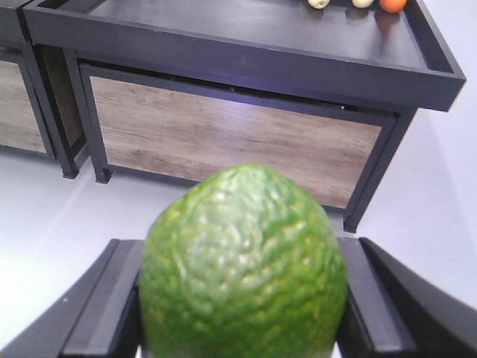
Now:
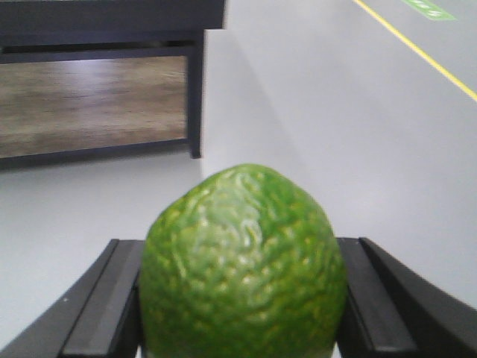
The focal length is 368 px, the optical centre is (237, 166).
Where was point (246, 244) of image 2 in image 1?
moved
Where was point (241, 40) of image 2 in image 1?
hidden
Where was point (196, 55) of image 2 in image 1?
[393, 129]
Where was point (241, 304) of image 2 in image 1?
moved
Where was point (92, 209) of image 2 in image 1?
hidden
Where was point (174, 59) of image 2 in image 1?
[368, 127]
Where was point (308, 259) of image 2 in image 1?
moved
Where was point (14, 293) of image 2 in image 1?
hidden
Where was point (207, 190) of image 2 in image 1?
moved
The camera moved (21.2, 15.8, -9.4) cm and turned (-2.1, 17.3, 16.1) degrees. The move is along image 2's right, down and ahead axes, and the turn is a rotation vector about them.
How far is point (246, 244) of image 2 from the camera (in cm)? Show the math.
In image 1: it moved, so can't triangulate
Estimated depth ≈ 8.9 cm
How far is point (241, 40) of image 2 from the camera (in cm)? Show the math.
In image 1: hidden, so can't triangulate
Estimated depth ≈ 258.4 cm
